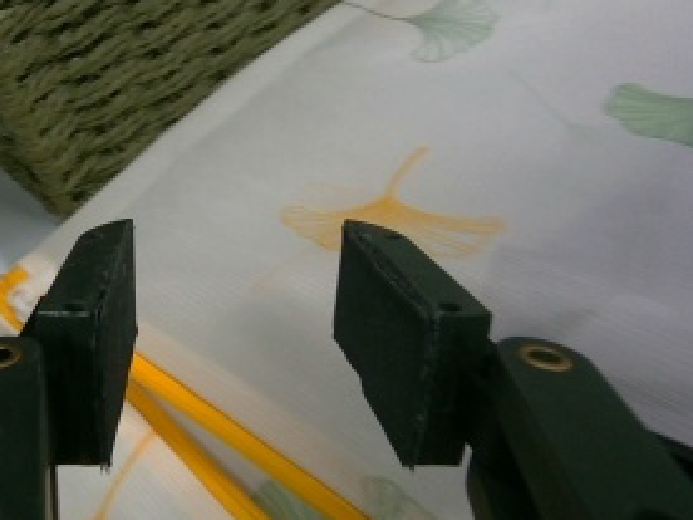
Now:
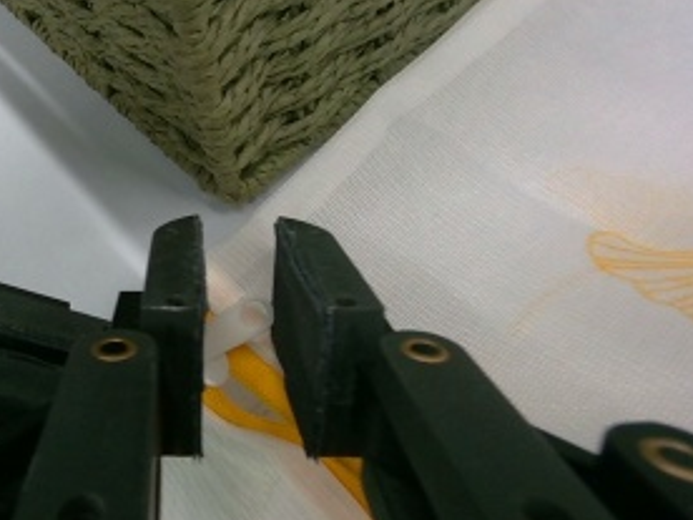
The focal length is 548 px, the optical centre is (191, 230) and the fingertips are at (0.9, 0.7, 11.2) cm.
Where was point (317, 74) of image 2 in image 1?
[121, 122]
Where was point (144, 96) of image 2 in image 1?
[1, 143]
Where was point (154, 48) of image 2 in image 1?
out of view
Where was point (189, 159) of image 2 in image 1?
[34, 188]
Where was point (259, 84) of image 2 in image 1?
[71, 129]
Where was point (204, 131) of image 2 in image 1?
[33, 164]
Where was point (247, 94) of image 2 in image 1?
[61, 135]
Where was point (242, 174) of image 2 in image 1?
[75, 197]
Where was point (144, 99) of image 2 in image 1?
[1, 145]
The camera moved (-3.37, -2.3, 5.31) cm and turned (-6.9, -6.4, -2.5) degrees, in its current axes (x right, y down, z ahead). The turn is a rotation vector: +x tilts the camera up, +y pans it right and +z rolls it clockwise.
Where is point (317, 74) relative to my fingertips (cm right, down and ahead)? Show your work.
Same point in image 1: (121, 122)
Lens distortion: small
With the camera's turn undone = (121, 122) rotated by (6.9, 6.4, 2.5) degrees = (188, 51)
Parallax in x = 188 − 317 = -129 px
Pixels from centre = 188 − 191 = -3 px
Depth = (focal length × move right − pixels from centre × move ahead) ÷ parallax = (548 × (-3.37) − (-3) × 5.31) ÷ (-129) = (-1846.76 − (-15.93)) ÷ (-129) = -1830.83 ÷ (-129) = 14.2 cm
Right of the camera = (x − centre x) × depth ÷ focal length = (317 − 191) × 14.2 ÷ 548 = 3.3 cm
Down from the camera = (y − centre y) × depth ÷ focal length = (74 − 230) × 14.2 ÷ 548 = -4.0 cm
Offset = (right, down, depth) − fingertips = (3.3, -4.0, 14.2) − (0.9, 0.7, 11.2) = (2.4, -4.7, 3.0) cm
If I closed now, would that point be between the fingertips? no
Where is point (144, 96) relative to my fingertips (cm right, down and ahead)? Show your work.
Same point in image 1: (1, 143)
Lens distortion: small
With the camera's turn undone = (1, 143) rotated by (6.9, 6.4, 2.5) degrees = (68, 71)
Parallax in x = 68 − 144 = -76 px
Pixels from centre = 68 − 191 = -123 px
Depth = (focal length × move right − pixels from centre × move ahead) ÷ parallax = (548 × (-3.37) − (-123) × 5.31) ÷ (-76) = (-1846.76 − (-653.13)) ÷ (-76) = -1193.63 ÷ (-76) = 15.7 cm
Right of the camera = (x − centre x) × depth ÷ focal length = (144 − 191) × 15.7 ÷ 548 = -1.3 cm
Down from the camera = (y − centre y) × depth ÷ focal length = (96 − 230) × 15.7 ÷ 548 = -3.8 cm
Offset = (right, down, depth) − fingertips = (-1.3, -3.8, 15.7) − (0.9, 0.7, 11.2) = (-2.2, -4.5, 4.5) cm
If I closed now, would that point be between the fingertips? no
